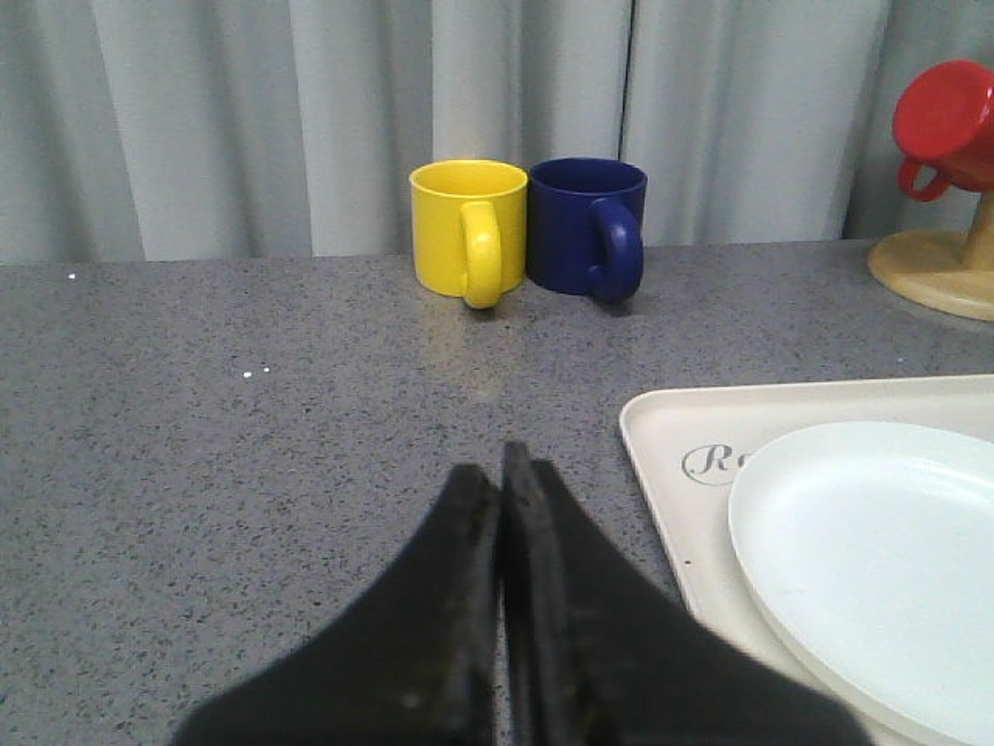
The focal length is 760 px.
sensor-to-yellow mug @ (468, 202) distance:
53 cm
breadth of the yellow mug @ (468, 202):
8 cm
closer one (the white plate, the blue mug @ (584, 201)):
The white plate
